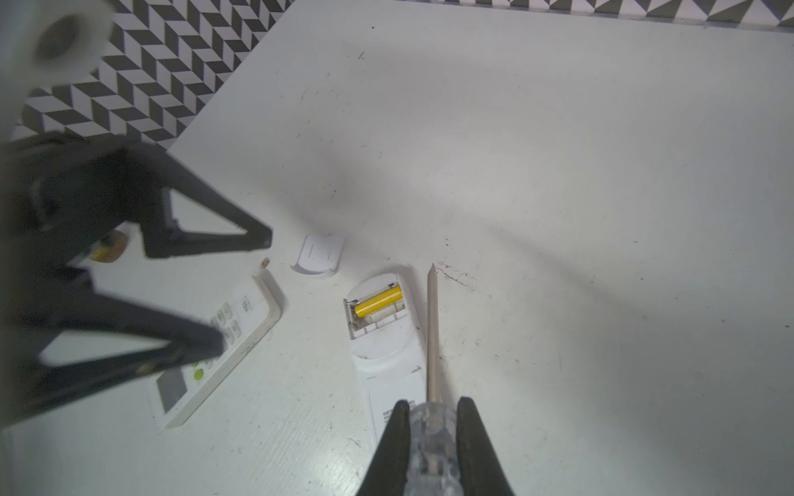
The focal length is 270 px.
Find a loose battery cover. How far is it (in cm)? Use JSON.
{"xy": [319, 256], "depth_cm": 27.2}
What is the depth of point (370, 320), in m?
0.218
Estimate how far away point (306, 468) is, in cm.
20.4
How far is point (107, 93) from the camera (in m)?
0.412
